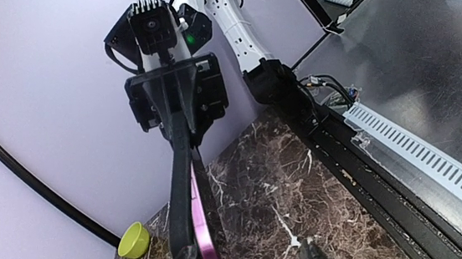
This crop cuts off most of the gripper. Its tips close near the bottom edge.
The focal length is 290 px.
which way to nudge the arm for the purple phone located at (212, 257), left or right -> left
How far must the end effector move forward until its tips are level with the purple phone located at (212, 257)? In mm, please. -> 14
